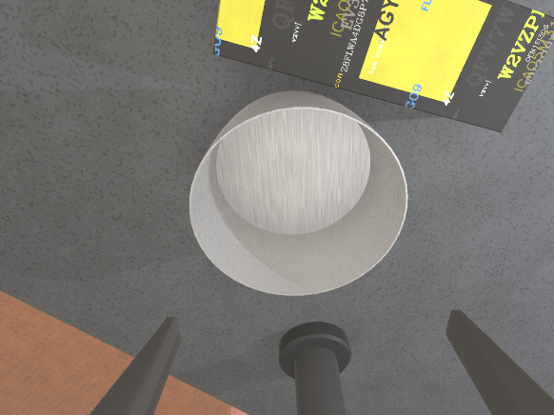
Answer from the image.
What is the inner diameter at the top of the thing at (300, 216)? Approx. 145 mm.
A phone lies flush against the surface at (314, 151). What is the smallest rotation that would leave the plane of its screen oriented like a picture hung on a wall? Approx. 90°.
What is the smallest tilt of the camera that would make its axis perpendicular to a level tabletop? Approx. 31°.
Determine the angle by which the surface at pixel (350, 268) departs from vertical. Approx. 0°.
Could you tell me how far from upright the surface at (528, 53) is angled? Approx. 90°.
